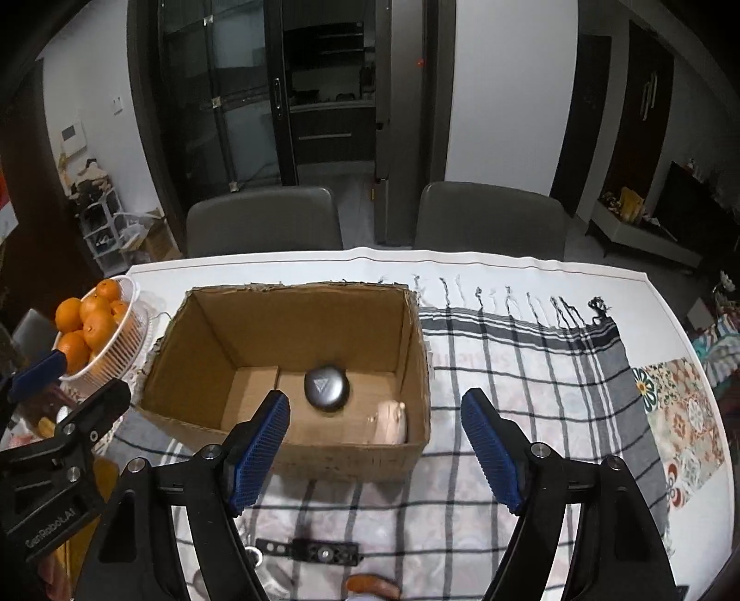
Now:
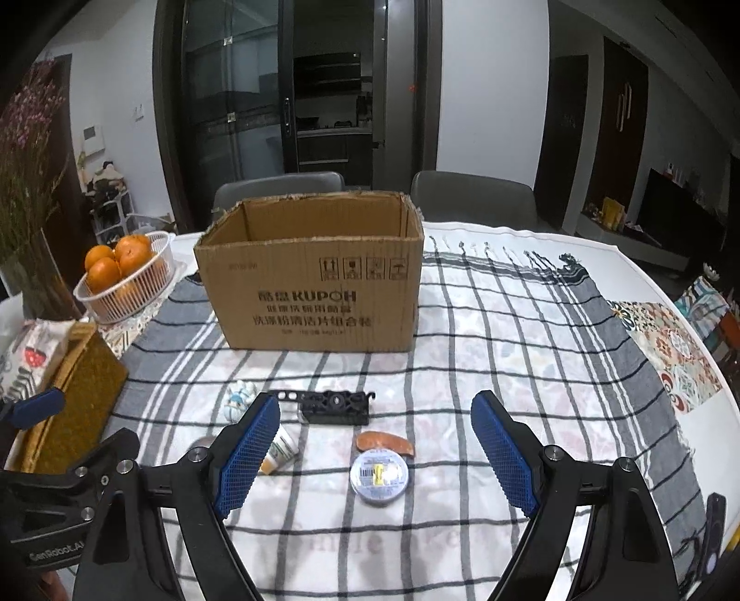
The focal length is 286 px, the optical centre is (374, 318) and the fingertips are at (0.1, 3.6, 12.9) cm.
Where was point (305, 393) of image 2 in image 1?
[293, 545]
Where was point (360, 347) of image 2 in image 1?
[349, 477]
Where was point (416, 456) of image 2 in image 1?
[402, 596]
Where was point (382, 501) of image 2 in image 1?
out of view
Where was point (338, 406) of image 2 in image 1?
[327, 559]
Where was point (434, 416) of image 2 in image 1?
[423, 557]
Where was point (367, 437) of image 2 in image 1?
[356, 580]
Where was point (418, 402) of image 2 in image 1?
[409, 542]
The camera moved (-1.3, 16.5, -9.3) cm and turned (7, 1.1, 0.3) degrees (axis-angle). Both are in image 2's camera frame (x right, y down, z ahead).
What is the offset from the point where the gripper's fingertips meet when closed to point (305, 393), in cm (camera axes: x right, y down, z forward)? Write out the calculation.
In image 1: (293, 545)
Lens distortion: too large to triangulate
Depth by eye ≈ 26.1 cm
Right of the camera ≈ -6.6 cm
Down from the camera ≈ 7.2 cm
Offset = (right, down, depth) - fingertips = (-6.6, 7.2, 26.1) - (0.1, 3.6, 12.9) = (-6.7, 3.6, 13.2) cm
If I closed now, would that point be between the fingertips? no
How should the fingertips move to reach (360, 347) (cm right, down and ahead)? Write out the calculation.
In image 1: (349, 477)
Lens distortion: too large to triangulate
Depth by eye ≈ 33.1 cm
Right of the camera = (x - centre x) · depth / focal length = (360 - 374) · 33.1 / 286 = -1.6 cm
Down from the camera = (y - centre y) · depth / focal length = (347 - 318) · 33.1 / 286 = 3.4 cm
Offset = (right, down, depth) - fingertips = (-1.6, 3.4, 33.1) - (0.1, 3.6, 12.9) = (-1.7, -0.2, 20.2) cm
If I closed now, would that point be between the fingertips? no
